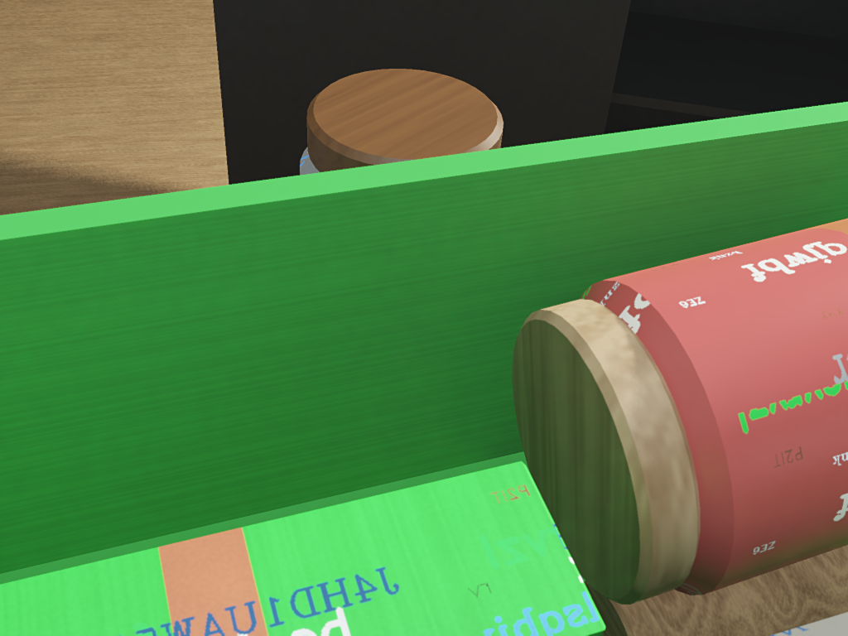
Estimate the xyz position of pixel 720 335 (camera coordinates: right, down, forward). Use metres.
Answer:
(0.066, 0.004, 0.215)

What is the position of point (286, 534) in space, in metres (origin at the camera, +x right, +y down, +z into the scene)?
(-0.026, 0.041, 0.184)

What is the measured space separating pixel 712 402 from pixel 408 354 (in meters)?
0.101

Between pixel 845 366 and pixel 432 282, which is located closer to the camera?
pixel 845 366

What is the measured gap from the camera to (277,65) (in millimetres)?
1052

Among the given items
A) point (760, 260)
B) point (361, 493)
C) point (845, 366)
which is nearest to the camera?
point (845, 366)

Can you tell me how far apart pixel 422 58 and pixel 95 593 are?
2.962 feet

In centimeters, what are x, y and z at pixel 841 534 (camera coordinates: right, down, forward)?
(9.8, 5.1, 22.7)

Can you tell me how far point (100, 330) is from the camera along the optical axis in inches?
9.50

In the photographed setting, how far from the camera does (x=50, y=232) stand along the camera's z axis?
0.720 feet

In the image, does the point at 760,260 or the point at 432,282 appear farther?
the point at 432,282

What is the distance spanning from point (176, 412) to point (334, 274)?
0.197 feet

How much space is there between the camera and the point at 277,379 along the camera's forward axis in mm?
273

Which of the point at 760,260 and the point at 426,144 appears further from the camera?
the point at 426,144

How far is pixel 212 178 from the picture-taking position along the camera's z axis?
207.1 centimetres

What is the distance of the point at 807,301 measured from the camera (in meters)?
0.222

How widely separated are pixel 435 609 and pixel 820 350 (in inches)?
4.16

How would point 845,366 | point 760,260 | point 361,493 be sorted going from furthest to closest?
point 361,493, point 760,260, point 845,366

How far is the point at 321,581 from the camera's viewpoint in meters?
0.178

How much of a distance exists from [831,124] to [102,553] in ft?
0.826

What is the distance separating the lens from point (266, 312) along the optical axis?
25.5 centimetres

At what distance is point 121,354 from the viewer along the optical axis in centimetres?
24.8
